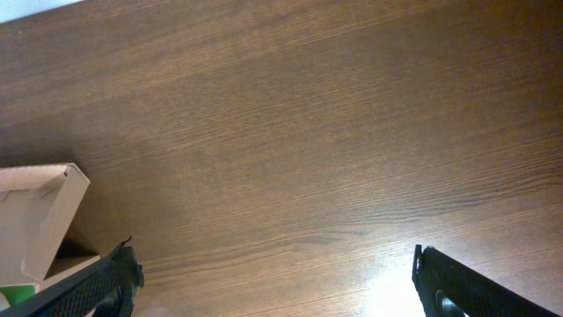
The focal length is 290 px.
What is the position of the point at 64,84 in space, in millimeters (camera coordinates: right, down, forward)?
(-312, -106, 412)

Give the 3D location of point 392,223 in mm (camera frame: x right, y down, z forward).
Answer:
(156, 90, 391)

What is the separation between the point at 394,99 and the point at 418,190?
129 mm

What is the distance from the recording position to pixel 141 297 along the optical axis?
15.74 inches

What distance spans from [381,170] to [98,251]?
0.415 meters

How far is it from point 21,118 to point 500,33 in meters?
0.693

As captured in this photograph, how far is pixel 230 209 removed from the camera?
0.399 m

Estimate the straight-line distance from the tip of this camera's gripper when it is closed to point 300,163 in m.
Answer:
0.305

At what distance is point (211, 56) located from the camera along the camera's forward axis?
0.406 metres

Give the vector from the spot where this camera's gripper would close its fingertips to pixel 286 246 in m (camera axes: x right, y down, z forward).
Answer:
(0.011, 0.088, 0.300)

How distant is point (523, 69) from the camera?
39.0 cm

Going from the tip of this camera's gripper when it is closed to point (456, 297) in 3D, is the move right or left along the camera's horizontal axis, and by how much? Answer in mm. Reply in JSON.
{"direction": "right", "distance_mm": 47}

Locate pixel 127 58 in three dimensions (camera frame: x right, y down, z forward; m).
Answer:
(-0.218, -0.143, 0.410)

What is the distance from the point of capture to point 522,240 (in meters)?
0.384

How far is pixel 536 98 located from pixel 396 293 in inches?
12.99

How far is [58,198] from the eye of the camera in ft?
1.137

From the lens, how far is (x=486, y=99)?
391 millimetres

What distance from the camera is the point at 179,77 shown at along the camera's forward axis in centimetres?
40.6

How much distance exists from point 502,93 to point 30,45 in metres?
0.679

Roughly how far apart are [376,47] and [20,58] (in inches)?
20.31

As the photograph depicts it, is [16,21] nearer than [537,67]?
No

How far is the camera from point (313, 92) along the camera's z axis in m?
0.399

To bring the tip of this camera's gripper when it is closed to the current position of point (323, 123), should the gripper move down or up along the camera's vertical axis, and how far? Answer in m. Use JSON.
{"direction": "up", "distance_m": 0.082}

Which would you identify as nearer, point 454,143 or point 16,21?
point 454,143
